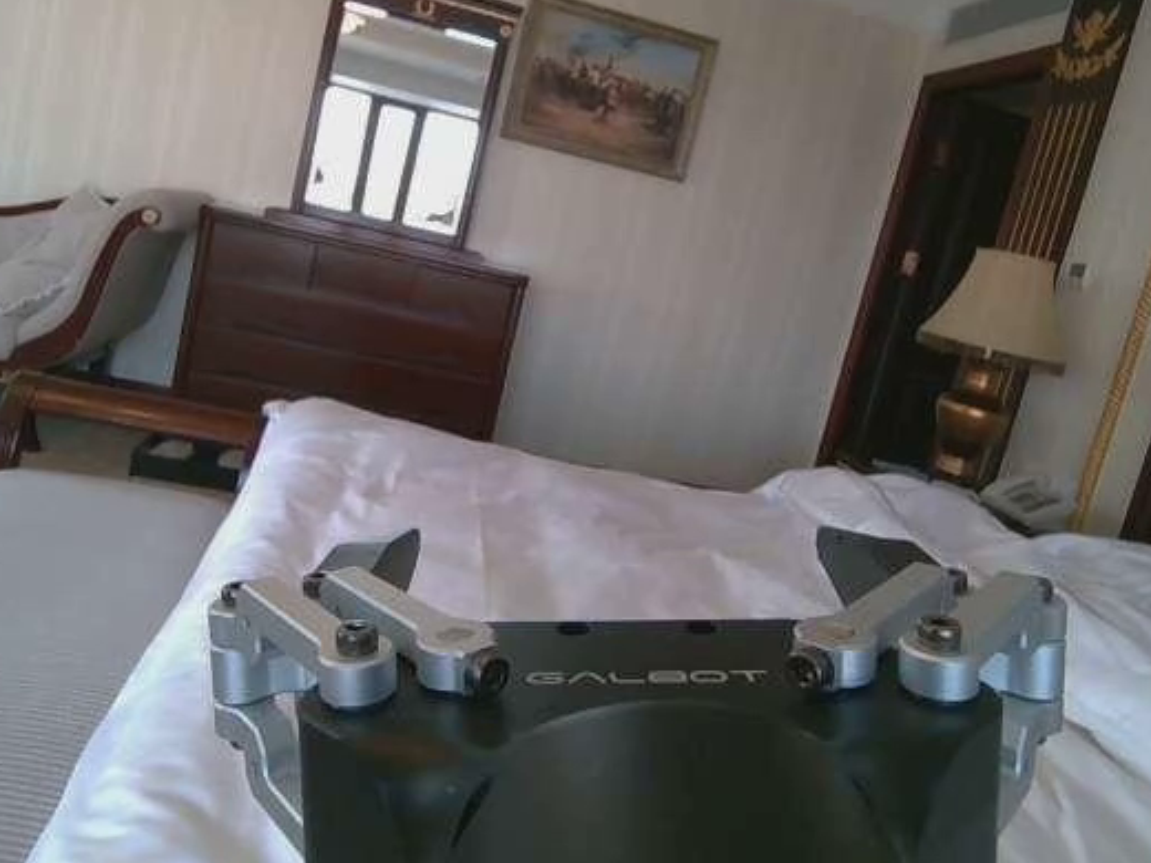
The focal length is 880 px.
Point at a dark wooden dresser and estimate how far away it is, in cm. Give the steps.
Location: (306, 306)
Edge pixels: (188, 298), (509, 352)
Apparent size = sqrt((509 - 188)^2 + (352 - 298)^2) = 326 px
True size: about 114.2 cm
Distance from the camera = focal length * true size / apparent size = 880 * 114.2 / 326 = 308.3 cm
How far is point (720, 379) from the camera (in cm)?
393.7
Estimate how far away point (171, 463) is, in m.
2.867
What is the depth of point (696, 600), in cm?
120.3
